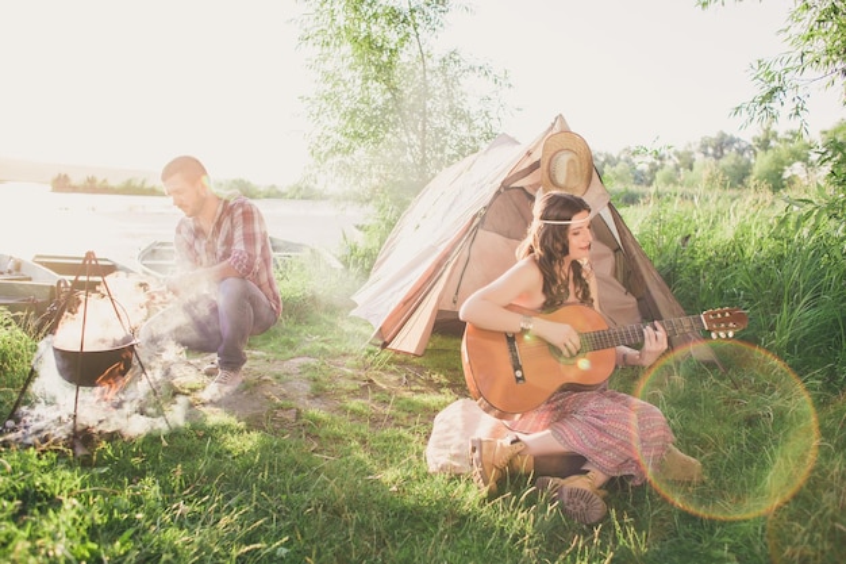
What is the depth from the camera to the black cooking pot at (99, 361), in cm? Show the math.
Edge pixels: (54, 361), (134, 355)
Real size across the line of sight ≈ 36.2 cm
Apparent size = √((134 − 54)² + (361 − 355)²) = 80 px
Focal length ≈ 540 px
Distance from the camera = focal length × real size / apparent size = 540 × 36.2 / 80 = 244.3 cm
